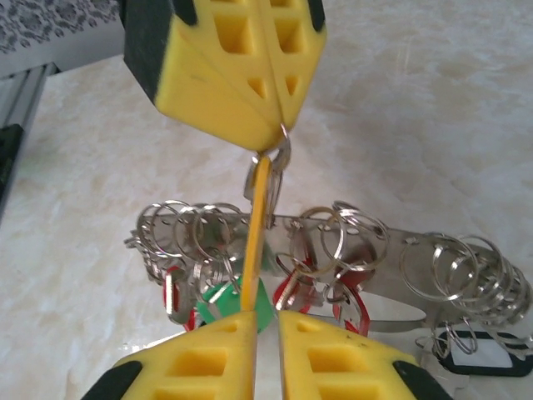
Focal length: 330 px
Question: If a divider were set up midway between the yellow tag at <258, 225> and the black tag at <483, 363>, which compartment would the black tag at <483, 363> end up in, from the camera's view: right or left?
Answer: right

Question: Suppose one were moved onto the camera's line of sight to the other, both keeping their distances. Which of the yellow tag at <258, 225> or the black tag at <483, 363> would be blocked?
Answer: the black tag

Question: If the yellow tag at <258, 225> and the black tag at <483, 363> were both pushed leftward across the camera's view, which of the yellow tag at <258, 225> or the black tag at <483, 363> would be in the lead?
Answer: the yellow tag

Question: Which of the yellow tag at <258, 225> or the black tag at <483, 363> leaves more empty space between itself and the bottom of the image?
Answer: the yellow tag

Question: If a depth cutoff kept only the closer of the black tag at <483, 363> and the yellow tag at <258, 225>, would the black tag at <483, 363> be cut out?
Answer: yes

